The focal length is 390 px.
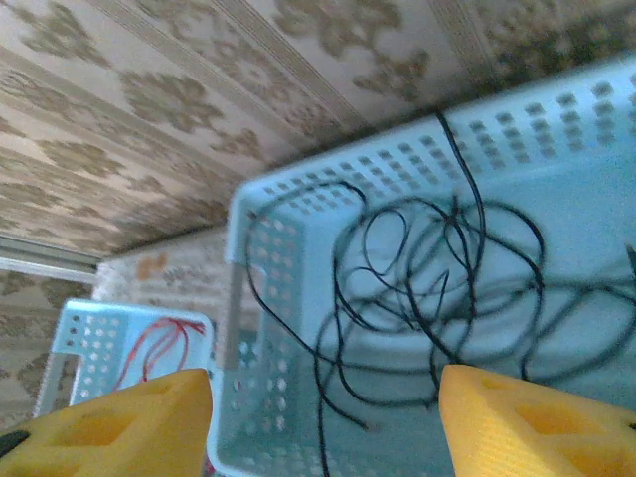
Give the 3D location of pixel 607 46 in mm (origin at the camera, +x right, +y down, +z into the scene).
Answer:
(156, -104, 208)

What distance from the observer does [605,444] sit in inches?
2.31

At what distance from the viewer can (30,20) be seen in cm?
20.8

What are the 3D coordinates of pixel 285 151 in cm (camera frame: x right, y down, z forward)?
(-3.0, -7.3, 32.6)

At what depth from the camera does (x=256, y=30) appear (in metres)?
0.209

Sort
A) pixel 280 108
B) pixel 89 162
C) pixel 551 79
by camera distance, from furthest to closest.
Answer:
pixel 89 162 > pixel 280 108 > pixel 551 79

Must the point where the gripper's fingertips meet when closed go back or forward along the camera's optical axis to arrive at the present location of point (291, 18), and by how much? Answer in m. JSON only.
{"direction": "forward", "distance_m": 0.107}

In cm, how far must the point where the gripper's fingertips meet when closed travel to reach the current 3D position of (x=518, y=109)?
18.5

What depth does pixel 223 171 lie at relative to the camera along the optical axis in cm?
36.4

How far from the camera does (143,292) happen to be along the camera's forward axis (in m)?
0.526

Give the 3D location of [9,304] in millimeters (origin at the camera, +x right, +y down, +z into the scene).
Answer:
(-480, 102, 591)

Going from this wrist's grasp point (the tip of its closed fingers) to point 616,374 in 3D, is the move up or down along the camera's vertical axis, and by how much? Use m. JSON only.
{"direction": "down", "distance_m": 0.038}

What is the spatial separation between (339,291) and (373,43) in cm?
18.8

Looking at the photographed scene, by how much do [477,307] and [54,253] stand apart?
0.651 metres

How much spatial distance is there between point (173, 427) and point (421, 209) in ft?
0.845

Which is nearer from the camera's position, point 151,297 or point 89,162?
point 89,162

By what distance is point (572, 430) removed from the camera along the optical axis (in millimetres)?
68

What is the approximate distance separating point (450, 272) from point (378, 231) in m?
0.070

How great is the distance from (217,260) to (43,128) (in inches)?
8.19

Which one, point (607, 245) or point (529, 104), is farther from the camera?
point (607, 245)

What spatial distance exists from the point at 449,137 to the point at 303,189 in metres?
0.122

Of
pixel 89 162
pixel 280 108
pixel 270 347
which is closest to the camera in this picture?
pixel 280 108

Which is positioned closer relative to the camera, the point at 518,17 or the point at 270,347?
the point at 518,17

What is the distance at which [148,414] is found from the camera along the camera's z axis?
0.069 metres

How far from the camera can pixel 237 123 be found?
11.50 inches

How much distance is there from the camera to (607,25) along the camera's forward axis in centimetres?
19.7

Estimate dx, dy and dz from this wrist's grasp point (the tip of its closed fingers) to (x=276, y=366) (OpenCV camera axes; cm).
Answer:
(-3.7, 6.8, 22.1)
